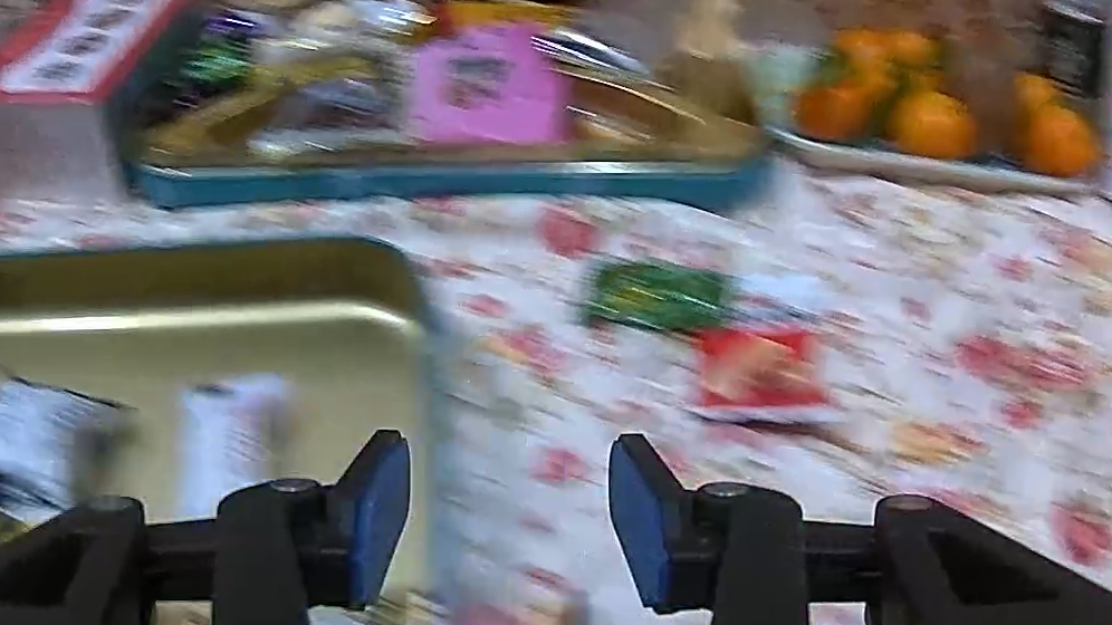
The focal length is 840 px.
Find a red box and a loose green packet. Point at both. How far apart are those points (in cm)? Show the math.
Red box: pixel (72, 61), depth ≈ 37.1 cm
Loose green packet: pixel (652, 292), depth ≈ 30.4 cm
Gap across the image ≈ 29.6 cm
Depth gap = 37.1 − 30.4 = 6.7 cm
Total distance = √(gap across the image² + depth gap²) = √(29.6² + 6.7²) = 30.3 cm
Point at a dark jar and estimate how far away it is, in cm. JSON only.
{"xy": [1071, 45], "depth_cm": 38.8}
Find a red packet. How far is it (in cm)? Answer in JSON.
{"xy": [758, 368], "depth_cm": 26.6}
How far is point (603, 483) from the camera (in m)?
0.244
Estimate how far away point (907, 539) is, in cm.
7.8
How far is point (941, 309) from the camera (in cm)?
30.2
